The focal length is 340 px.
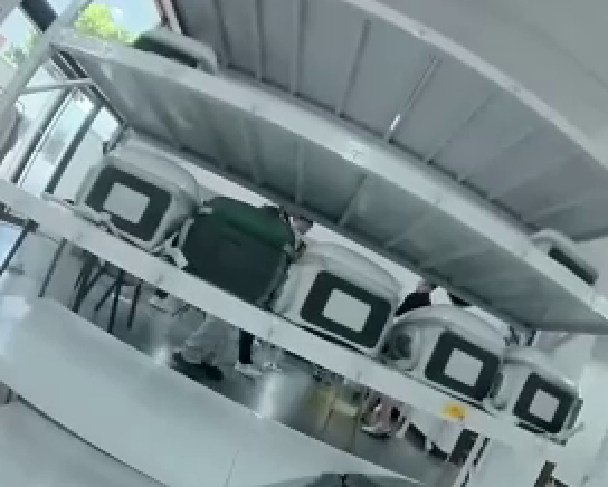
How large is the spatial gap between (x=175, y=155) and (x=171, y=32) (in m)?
0.483

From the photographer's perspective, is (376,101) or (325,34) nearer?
(325,34)

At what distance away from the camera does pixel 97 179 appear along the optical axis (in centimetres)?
88.7

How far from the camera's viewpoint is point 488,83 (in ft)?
2.739

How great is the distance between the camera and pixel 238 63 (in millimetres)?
1405

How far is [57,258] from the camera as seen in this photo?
4.058 ft

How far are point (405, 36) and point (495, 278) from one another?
0.782 meters

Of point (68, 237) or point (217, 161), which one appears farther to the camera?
point (217, 161)

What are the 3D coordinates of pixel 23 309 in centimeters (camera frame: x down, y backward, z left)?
(18.8, -99.1, 98.3)

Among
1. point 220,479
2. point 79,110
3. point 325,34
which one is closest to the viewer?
point 220,479

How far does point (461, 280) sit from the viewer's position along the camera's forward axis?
3.916ft

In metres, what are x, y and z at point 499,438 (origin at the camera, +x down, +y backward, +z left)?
(0.455, -0.634, -0.467)

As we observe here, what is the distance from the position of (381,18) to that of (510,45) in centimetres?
116.8

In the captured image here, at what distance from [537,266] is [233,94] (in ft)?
2.708

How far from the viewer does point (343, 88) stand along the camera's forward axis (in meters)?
1.236

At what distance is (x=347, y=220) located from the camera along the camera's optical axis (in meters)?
1.230

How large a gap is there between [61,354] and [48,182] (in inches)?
201.17

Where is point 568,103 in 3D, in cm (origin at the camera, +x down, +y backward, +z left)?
(-80.6, -147.0, -136.7)

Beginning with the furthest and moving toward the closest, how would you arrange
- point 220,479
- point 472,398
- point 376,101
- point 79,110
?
point 79,110
point 376,101
point 472,398
point 220,479

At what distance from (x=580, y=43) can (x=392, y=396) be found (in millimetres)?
2013

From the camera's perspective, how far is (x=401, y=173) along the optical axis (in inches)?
29.29

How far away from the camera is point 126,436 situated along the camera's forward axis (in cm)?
63.7

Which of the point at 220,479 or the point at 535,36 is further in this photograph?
the point at 535,36
